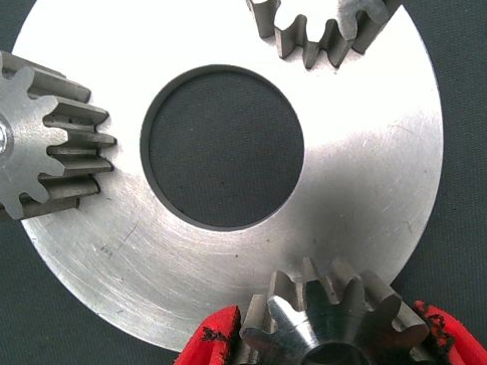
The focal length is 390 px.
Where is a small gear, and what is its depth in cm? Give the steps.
Location: (33, 142)
Endpoints: (40, 66), (40, 214)
Size in pixels = 214 − 66 = 148 px
Physical size ≈ 3.7 cm
Distance = focal length × physical size ÷ size in pixels = 390 × 3.7 ÷ 148 = 9.8 cm
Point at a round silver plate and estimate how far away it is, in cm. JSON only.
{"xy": [154, 270], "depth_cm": 12.4}
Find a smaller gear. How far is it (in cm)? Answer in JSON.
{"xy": [330, 363], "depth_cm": 8.3}
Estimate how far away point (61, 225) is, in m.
0.121
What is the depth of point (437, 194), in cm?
12.9
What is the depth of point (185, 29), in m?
0.113
